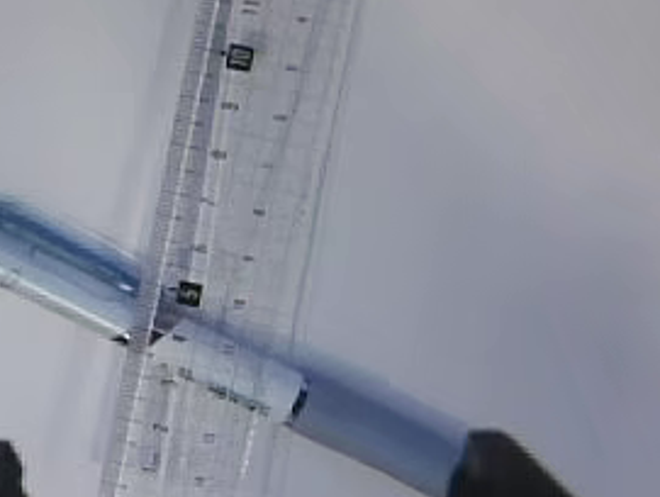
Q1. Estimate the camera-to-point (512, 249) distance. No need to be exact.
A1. Point (512, 249) sits about 25 centimeters away.

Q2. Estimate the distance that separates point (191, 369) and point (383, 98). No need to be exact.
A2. ~7 centimeters

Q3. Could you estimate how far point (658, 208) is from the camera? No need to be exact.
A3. Looks like 25 centimeters.

